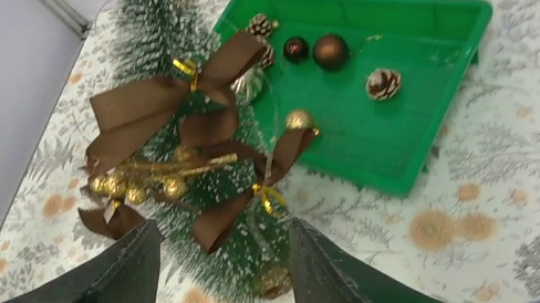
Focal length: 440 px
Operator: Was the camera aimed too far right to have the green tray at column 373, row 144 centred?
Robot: No.
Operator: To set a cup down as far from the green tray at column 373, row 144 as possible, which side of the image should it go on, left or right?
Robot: Left.
